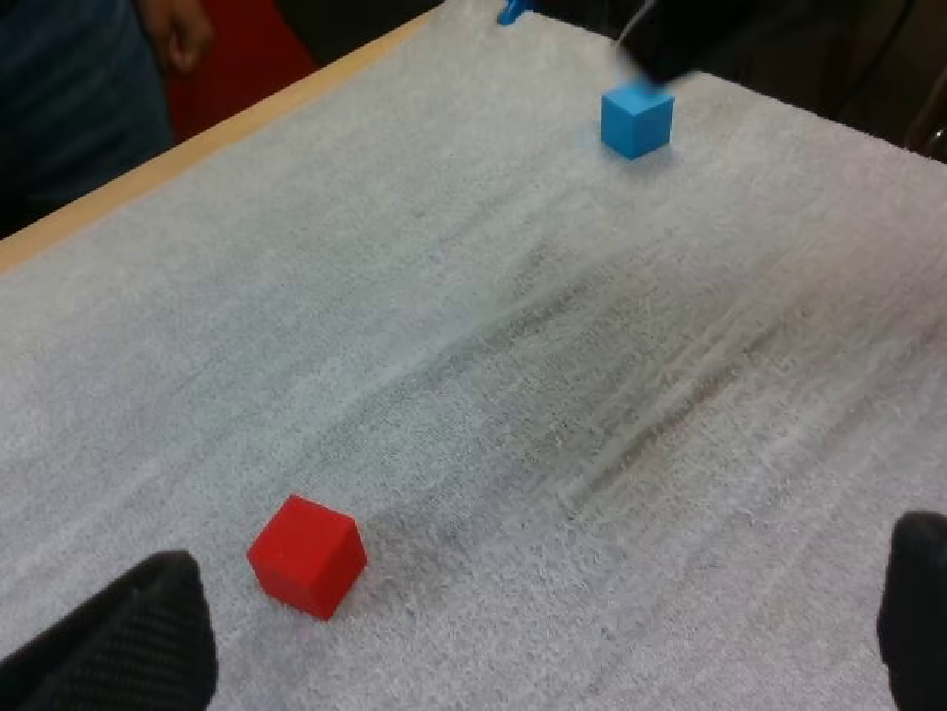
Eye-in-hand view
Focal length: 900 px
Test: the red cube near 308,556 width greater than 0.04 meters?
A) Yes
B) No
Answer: A
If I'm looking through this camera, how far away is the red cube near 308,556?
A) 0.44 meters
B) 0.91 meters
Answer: A
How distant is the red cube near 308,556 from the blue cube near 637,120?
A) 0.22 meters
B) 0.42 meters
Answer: B
